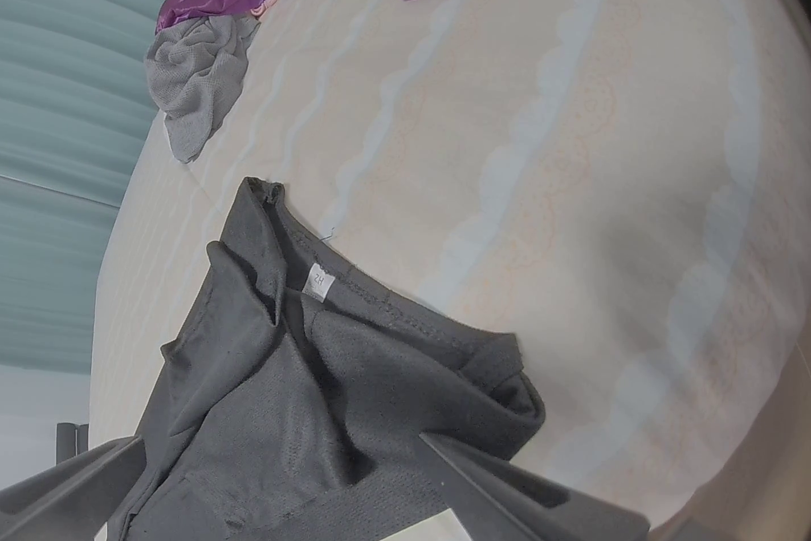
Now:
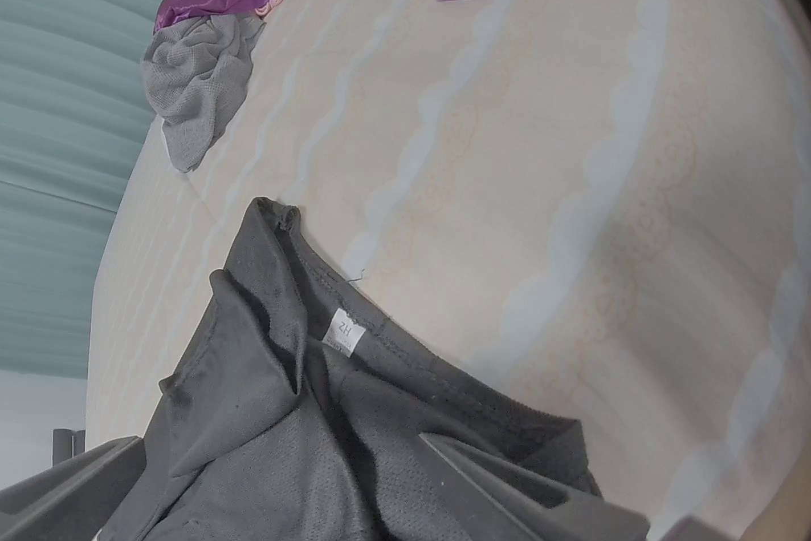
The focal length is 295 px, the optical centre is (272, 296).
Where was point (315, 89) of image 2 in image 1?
[300, 82]
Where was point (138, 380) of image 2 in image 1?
[141, 360]
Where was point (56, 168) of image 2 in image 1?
[59, 164]
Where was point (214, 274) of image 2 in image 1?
[210, 245]
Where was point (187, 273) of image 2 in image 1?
[187, 254]
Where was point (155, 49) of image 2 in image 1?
[158, 48]
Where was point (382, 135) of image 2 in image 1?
[351, 118]
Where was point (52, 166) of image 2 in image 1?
[56, 163]
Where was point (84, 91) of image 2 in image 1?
[86, 88]
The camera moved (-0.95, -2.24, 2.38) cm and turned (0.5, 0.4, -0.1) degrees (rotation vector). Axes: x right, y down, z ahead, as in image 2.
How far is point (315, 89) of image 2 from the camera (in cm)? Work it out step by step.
Same point in image 1: (300, 82)
Lens distortion: too large to triangulate
Depth ≈ 18.7 cm
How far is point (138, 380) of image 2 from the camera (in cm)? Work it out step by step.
Same point in image 1: (141, 360)
Lens distortion: too large to triangulate
Depth ≈ 38.7 cm
